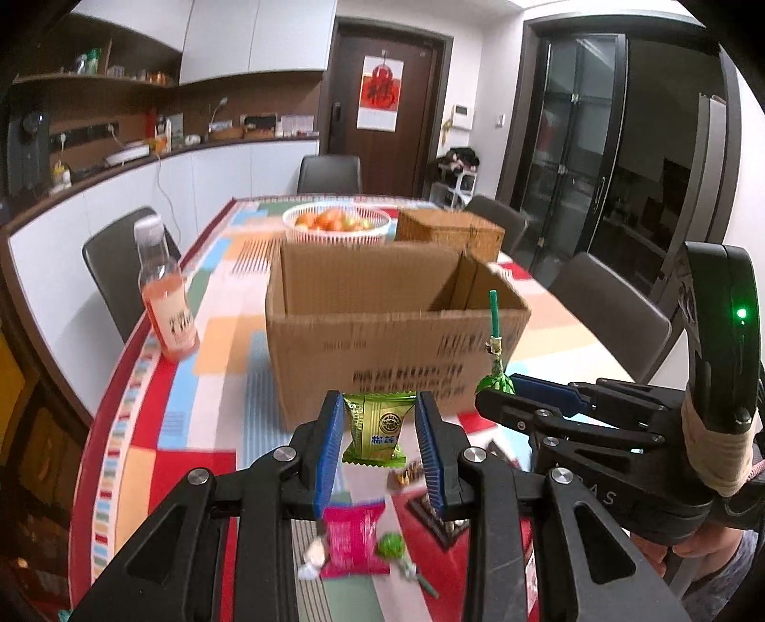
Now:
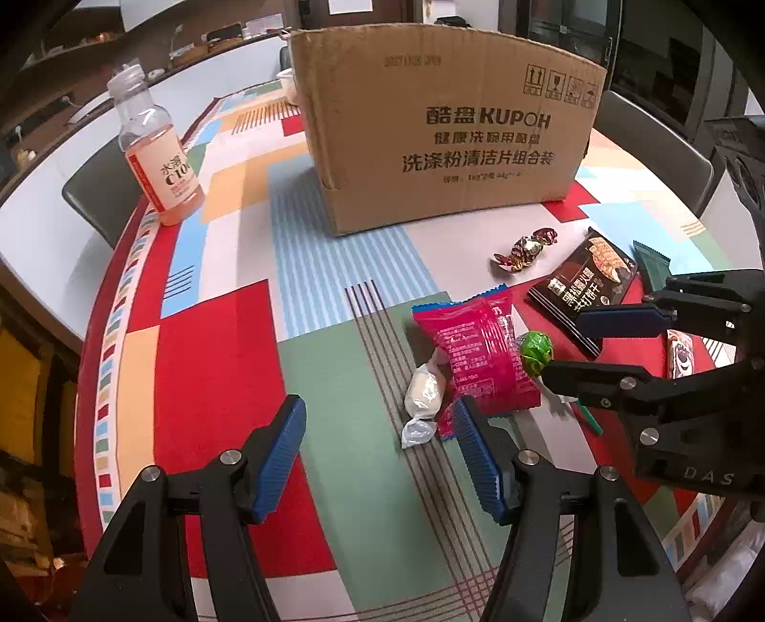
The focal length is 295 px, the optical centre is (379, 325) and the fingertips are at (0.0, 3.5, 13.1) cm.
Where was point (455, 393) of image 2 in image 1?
[331, 560]
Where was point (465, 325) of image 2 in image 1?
[344, 524]
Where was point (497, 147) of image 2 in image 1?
[411, 391]
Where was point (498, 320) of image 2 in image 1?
[366, 525]
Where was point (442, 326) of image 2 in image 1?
[331, 520]
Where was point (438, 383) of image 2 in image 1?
[324, 549]
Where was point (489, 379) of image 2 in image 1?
[350, 558]
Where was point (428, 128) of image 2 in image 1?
[354, 385]
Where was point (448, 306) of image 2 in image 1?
[340, 507]
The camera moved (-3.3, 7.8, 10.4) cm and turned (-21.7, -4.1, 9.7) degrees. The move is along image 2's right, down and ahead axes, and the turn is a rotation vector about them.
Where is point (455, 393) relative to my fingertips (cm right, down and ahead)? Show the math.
In image 1: (331, 560)
Lens distortion: too large to triangulate
Depth ≈ 13.3 cm
Right of the camera ≈ 3.6 cm
Down from the camera ≈ 3.2 cm
Offset = (right, down, depth) − fingertips = (3.6, 3.2, 13.3) − (0.0, 3.5, 13.1) = (3.6, -0.3, 0.2) cm
Between the fingers? maybe
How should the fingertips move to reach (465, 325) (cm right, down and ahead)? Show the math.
In image 1: (344, 524)
Lens distortion: noticeable, but triangulation still works here
With the camera's turn undone = (344, 524) rotated by (21.7, 4.1, -9.7) degrees = (389, 390)
Shift in x = 389 − 465 = -76 px
Pixels from centre = 389 − 379 = 10 px
Depth = (focal length × move right − pixels from centre × move ahead) / shift = (295 × (-3.3) − 10 × 10.4) / (-76) = (-973.5 − 104) / (-76) = -1077.5 / (-76) = 14.2 cm
Right of the camera ≈ 4.3 cm
Down from the camera ≈ 0.0 cm
Offset = (right, down, depth) − fingertips = (4.3, 0.0, 14.2) − (0.0, 3.5, 13.1) = (4.3, -3.5, 1.1) cm
Between the fingers? no
